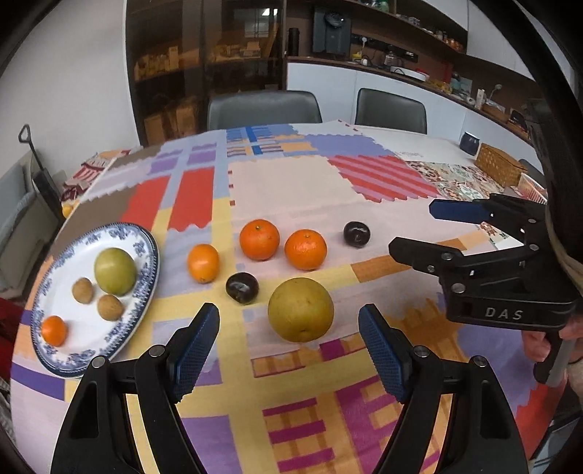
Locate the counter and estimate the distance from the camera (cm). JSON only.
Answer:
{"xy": [291, 190], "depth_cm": 32.4}

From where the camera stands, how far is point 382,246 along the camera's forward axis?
0.24 m

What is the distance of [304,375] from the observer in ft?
0.48

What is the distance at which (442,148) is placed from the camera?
0.62m

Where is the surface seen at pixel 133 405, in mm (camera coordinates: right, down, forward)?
(-124, 126, 112)

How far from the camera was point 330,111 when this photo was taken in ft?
3.46

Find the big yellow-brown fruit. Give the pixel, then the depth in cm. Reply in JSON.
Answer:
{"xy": [300, 309], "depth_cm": 14.1}

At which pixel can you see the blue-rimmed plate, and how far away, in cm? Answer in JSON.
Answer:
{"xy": [144, 287], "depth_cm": 18.0}

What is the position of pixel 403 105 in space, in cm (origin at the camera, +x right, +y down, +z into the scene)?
(50.9, -63.0, 75.0)

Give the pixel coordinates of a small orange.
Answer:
(53, 330)

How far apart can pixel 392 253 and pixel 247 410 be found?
150mm

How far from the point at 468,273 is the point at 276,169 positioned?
1.126 ft

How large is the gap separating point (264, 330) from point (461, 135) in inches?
84.63

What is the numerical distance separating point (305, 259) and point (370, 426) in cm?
15.3

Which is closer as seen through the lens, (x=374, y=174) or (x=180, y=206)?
(x=180, y=206)

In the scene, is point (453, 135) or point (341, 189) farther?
point (453, 135)

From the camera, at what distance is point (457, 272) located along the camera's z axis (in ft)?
0.30

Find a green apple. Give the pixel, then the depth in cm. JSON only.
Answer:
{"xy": [114, 272], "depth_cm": 16.4}

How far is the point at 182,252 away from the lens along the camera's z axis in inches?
9.08

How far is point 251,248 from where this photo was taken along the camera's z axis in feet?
0.69

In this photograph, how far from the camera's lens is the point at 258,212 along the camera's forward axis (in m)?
0.28

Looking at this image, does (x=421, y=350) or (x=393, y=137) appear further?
(x=393, y=137)
